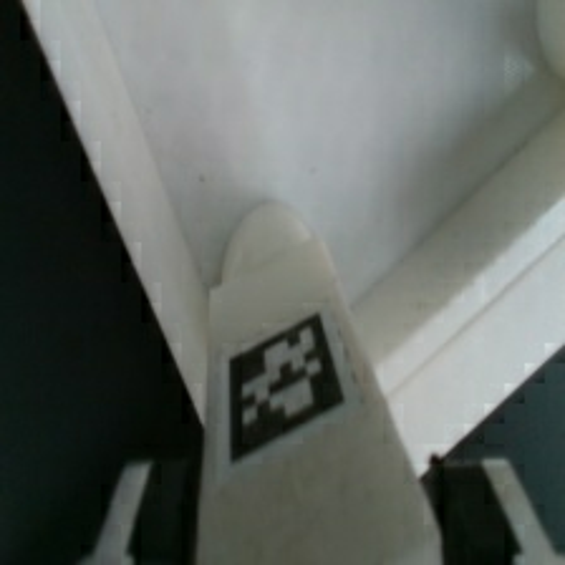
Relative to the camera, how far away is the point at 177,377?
139mm

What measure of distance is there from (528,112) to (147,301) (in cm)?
13.3

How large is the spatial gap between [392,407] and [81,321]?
100 millimetres

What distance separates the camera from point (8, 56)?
0.112m

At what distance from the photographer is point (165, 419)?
0.142m

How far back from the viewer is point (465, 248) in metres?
0.127

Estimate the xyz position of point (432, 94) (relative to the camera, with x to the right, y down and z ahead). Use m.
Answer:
(0.047, -0.034, 0.130)

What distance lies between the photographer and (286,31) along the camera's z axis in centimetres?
12.0

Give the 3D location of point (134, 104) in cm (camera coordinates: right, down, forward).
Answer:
(-4.5, -2.9, 11.8)

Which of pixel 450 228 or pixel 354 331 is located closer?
pixel 354 331

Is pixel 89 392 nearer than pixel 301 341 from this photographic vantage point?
No

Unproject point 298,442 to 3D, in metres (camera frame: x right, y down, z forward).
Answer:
(0.002, 0.015, 0.066)

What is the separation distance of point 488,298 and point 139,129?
10.7 cm

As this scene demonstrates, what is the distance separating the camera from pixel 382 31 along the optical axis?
124 millimetres

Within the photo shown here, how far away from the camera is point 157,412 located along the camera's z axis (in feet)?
0.462

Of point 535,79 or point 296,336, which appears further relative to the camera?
point 535,79

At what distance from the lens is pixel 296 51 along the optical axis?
12.2cm

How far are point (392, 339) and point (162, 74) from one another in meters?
0.082

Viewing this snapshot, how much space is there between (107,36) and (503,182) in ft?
0.417

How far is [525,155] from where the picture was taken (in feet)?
0.444

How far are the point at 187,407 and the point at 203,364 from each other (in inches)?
1.41

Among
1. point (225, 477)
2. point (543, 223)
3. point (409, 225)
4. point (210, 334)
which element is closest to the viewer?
point (225, 477)

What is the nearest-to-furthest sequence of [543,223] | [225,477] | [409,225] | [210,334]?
[225,477]
[210,334]
[543,223]
[409,225]
